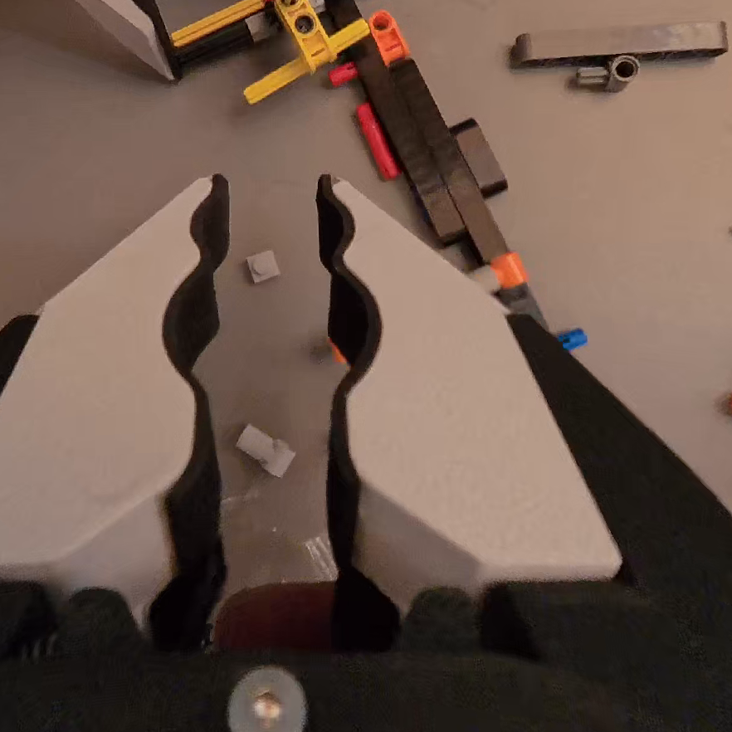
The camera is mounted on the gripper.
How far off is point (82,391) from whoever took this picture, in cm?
Its depth is about 7.9 cm.
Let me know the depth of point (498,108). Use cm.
Estimated at 19.2 cm.
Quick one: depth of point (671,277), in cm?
Looks like 19.6 cm.
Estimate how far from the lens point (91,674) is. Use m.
I'd say 0.054 m.
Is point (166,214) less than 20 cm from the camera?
Yes.
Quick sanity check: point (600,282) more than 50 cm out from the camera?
No.
